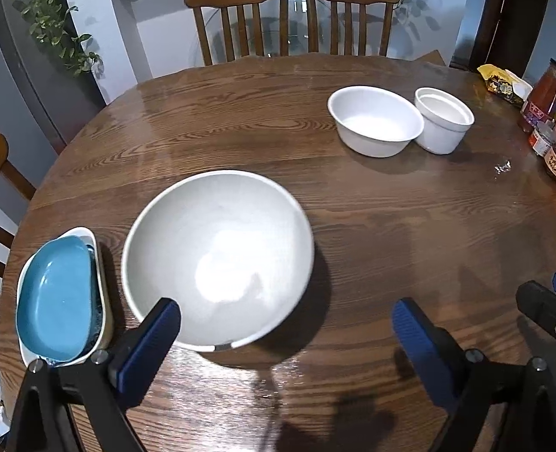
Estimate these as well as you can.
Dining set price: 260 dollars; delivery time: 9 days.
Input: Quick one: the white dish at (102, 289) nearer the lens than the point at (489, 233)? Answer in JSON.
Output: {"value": true}
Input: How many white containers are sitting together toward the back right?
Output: There are two white containers there.
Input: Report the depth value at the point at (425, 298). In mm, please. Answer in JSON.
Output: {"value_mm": 198}
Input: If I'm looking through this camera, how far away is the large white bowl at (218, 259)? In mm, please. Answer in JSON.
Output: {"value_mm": 229}
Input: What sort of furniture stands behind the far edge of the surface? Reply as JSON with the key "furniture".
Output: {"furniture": "wooden chairs with slatted backs"}
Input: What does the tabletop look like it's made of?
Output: Dark brown wood
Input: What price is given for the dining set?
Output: 260 dollars
